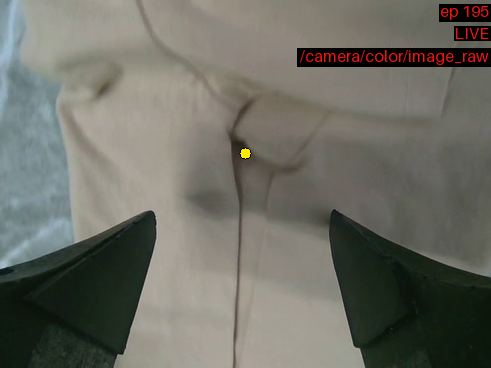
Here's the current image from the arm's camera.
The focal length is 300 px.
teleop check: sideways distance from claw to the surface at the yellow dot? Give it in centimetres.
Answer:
right: 0.2
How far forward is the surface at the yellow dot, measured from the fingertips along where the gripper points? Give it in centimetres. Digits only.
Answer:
2.9
